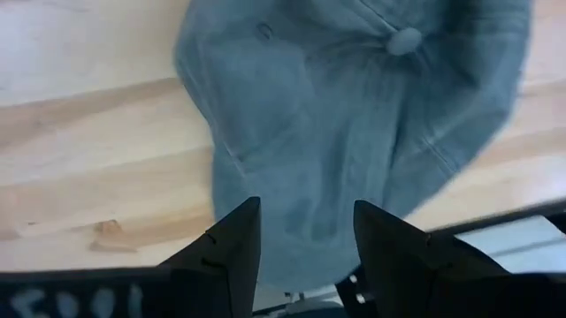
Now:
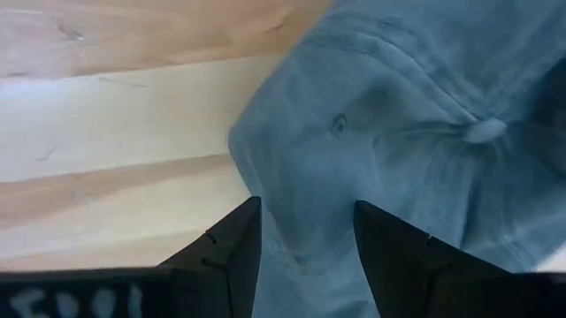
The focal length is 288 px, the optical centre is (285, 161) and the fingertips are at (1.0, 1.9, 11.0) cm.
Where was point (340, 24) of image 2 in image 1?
out of view
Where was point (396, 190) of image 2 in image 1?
[335, 106]
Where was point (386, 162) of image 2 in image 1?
[322, 79]
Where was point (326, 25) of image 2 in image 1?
out of view
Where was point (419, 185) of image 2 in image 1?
[357, 101]
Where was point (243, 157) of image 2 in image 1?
[186, 74]
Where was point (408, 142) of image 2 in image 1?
[341, 59]
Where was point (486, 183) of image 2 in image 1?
[415, 94]
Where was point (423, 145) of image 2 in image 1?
[355, 61]
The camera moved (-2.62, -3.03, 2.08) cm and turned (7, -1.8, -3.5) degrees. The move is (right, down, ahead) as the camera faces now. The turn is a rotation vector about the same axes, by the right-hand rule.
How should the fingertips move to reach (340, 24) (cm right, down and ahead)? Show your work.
Match in image 1: out of view, so can't triangulate
Estimated depth ~ 10.7 cm
Right of the camera = (x - centre x) * depth / focal length = (340 - 285) * 10.7 / 288 = 2.0 cm
Down from the camera = (y - centre y) * depth / focal length = (24 - 161) * 10.7 / 288 = -5.1 cm
Offset = (right, down, depth) - fingertips = (2.0, -5.1, 10.7) - (1.0, 1.9, 11.0) = (1.0, -7.0, -0.3) cm
Is that point where the fingertips would close? no
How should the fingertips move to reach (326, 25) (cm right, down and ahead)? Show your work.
Match in image 1: out of view, so can't triangulate
Estimated depth ~ 10.7 cm
Right of the camera = (x - centre x) * depth / focal length = (326 - 285) * 10.7 / 288 = 1.5 cm
Down from the camera = (y - centre y) * depth / focal length = (25 - 161) * 10.7 / 288 = -5.1 cm
Offset = (right, down, depth) - fingertips = (1.5, -5.1, 10.7) - (1.0, 1.9, 11.0) = (0.5, -7.0, -0.3) cm
Is that point where the fingertips would close? no
